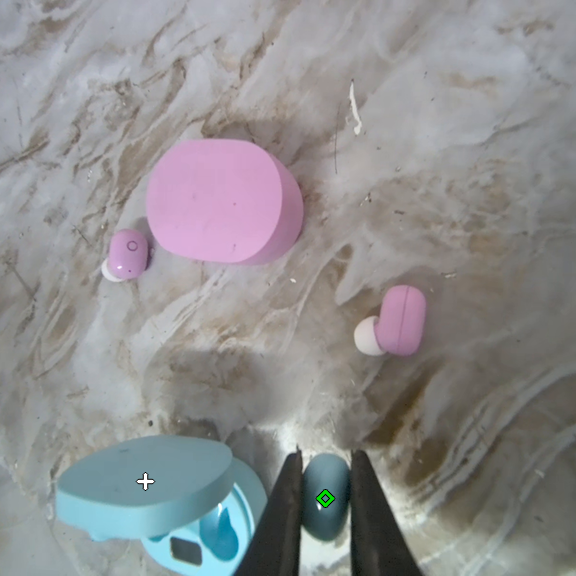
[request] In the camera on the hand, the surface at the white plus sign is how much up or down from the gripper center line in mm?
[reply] 9 millimeters down
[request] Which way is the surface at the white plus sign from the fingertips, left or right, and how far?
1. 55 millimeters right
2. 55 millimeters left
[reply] 2. 55 millimeters left
